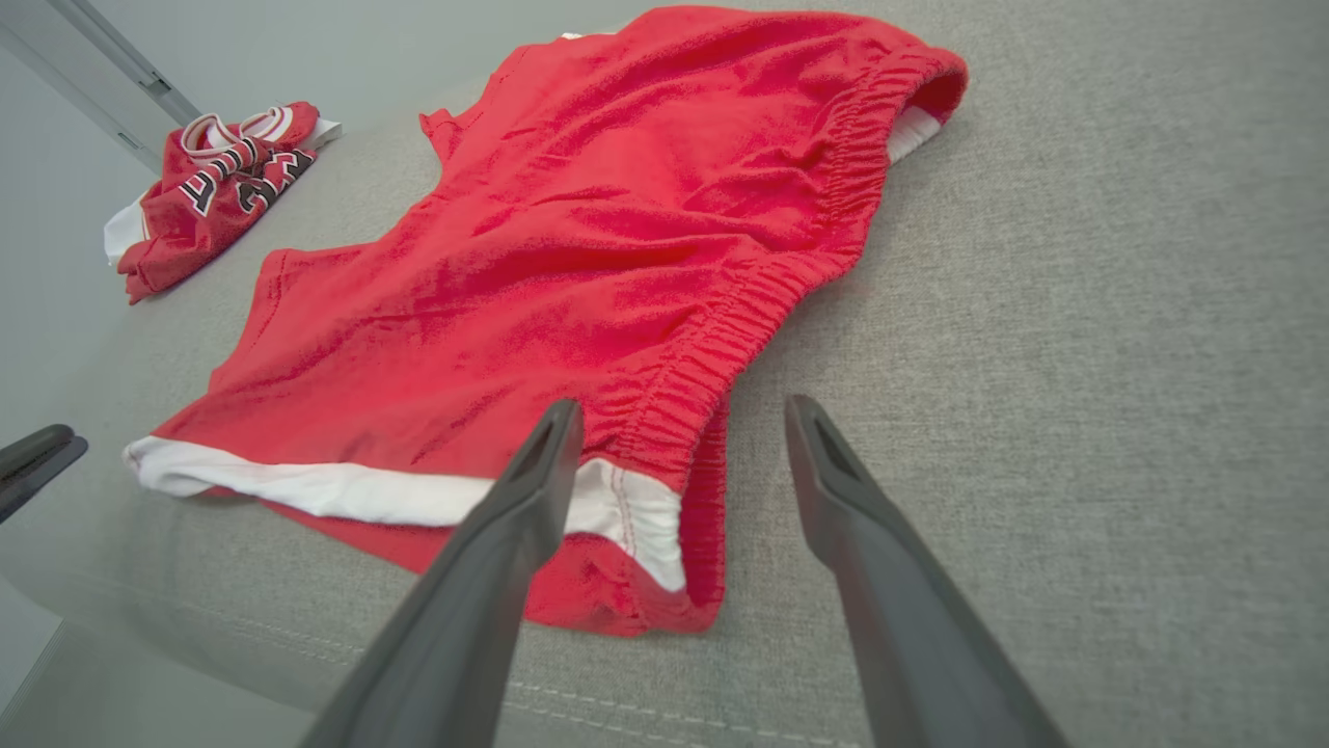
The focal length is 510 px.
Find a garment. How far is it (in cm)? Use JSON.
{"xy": [233, 164], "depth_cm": 40.6}
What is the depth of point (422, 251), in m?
0.233
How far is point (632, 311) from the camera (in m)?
0.145
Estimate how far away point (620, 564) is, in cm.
12.0
